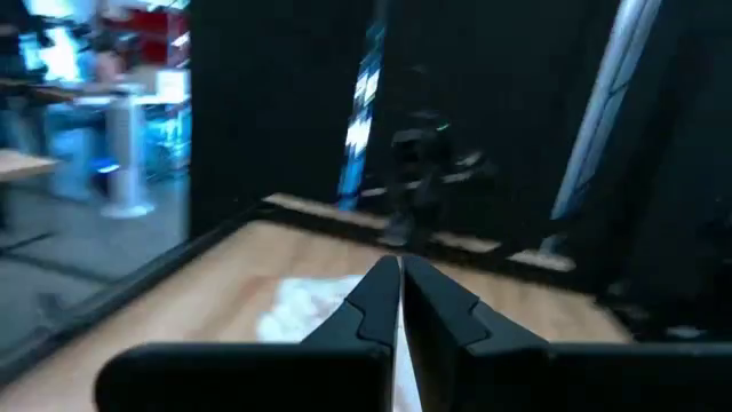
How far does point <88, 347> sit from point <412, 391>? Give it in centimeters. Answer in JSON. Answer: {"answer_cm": 35.6}
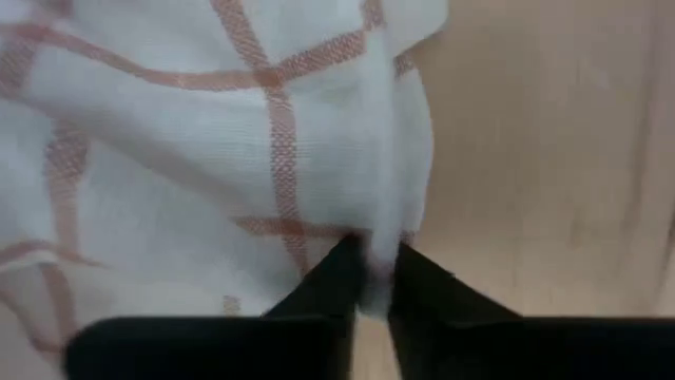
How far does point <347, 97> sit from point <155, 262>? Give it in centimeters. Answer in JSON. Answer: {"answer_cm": 8.2}
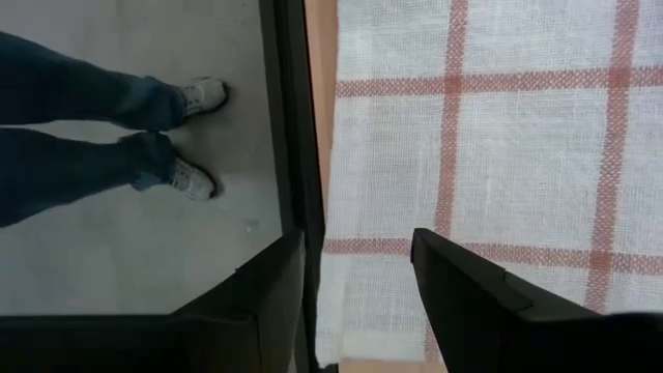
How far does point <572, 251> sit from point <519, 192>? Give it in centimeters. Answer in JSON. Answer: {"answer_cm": 2.9}
